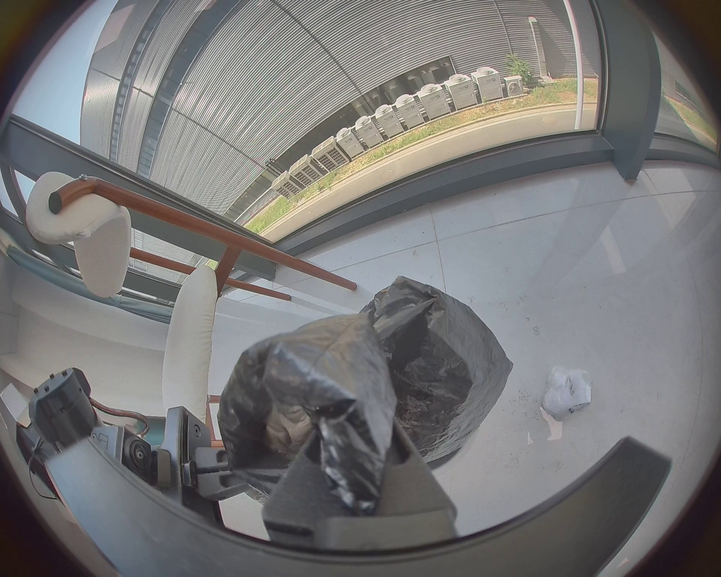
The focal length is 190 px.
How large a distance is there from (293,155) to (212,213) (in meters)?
0.48

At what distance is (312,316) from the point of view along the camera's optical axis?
718 millimetres

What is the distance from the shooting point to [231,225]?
0.78 meters

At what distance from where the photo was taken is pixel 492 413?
331 mm

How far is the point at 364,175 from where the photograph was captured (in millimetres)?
581

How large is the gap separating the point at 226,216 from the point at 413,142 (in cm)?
80.4

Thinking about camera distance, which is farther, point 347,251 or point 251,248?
point 347,251

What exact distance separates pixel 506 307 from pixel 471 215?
26.8 cm

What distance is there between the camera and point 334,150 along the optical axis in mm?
496

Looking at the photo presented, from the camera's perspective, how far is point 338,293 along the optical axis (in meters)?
0.67

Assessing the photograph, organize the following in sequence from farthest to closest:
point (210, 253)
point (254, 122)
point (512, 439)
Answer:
point (210, 253) → point (254, 122) → point (512, 439)

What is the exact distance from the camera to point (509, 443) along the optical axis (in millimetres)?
285

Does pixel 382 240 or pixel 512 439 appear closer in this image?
pixel 512 439

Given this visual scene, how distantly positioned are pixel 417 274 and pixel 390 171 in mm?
339

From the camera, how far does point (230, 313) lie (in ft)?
3.84

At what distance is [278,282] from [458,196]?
2.747ft

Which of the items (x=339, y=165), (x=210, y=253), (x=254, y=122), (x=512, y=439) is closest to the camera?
(x=512, y=439)

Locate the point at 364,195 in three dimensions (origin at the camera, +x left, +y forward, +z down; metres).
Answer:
(-0.020, 0.650, -0.332)

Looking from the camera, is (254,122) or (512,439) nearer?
(512,439)

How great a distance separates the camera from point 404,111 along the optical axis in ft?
1.23

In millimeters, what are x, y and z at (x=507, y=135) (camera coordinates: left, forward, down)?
(-419, 373, -431)

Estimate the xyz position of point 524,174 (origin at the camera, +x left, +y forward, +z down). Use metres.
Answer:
(-0.470, 0.397, -0.323)

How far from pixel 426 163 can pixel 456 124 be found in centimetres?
15.0
